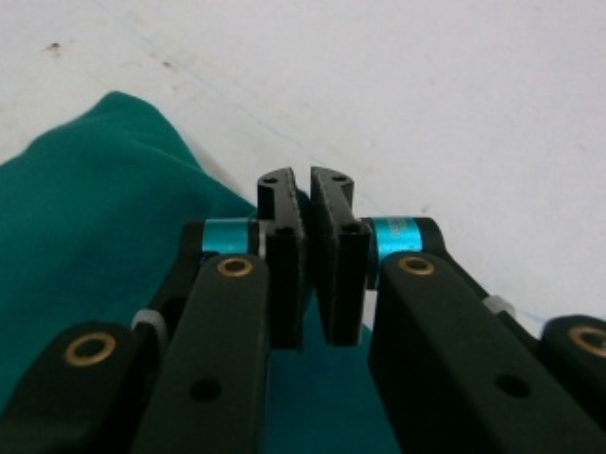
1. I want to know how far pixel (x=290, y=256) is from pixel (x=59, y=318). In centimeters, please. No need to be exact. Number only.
11
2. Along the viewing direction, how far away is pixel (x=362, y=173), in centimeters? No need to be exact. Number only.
18
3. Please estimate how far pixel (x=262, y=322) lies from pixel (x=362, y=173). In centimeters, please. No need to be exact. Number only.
13
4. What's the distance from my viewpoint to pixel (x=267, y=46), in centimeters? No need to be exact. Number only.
22
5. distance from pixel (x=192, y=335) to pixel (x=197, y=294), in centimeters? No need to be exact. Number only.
1
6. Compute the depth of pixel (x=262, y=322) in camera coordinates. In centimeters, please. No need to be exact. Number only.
6
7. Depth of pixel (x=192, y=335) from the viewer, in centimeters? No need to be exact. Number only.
6
